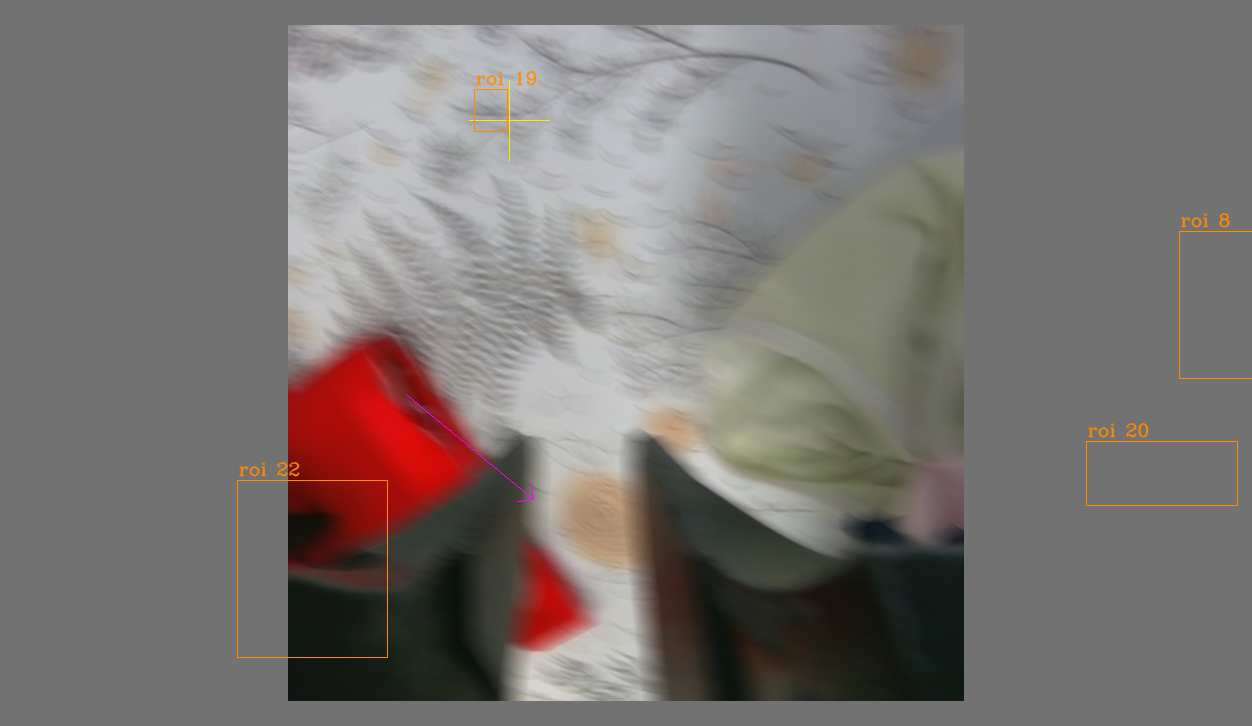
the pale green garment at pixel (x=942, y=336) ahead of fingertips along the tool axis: 38 mm.
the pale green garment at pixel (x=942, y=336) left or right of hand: Right.
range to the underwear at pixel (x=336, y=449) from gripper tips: 203 mm.
